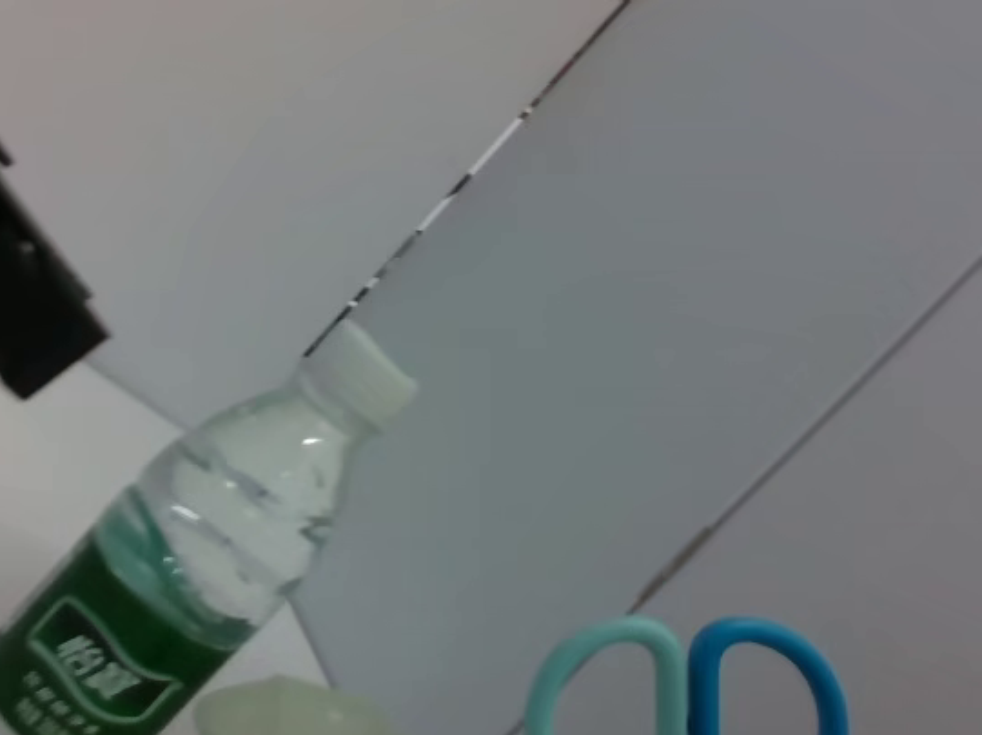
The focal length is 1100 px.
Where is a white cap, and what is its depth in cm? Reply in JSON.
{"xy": [347, 367], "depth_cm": 31.5}
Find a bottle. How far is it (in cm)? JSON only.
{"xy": [193, 558], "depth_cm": 30.8}
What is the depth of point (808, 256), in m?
0.56
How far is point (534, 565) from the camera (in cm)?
57.7
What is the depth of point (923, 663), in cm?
42.3
